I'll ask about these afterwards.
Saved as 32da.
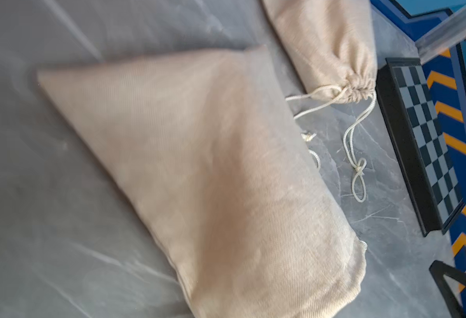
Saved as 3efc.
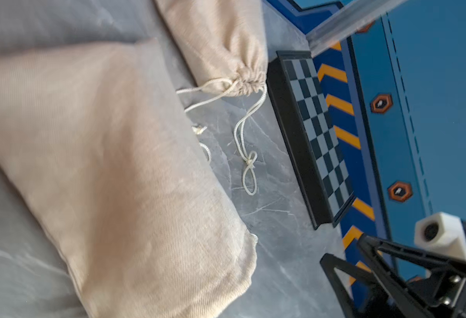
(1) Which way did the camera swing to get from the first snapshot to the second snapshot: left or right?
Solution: right
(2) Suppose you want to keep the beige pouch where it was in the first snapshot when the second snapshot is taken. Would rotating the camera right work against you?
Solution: yes
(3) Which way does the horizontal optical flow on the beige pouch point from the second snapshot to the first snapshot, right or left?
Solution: right
